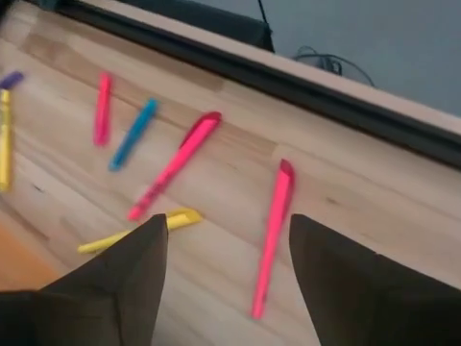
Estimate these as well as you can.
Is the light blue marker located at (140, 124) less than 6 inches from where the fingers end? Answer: no
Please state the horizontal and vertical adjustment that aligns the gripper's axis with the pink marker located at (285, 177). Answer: right 2.5 inches, then down 1.6 inches
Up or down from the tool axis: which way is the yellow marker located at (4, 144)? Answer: down
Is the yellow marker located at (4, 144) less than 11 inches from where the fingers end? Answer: no
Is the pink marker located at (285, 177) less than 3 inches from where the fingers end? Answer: no
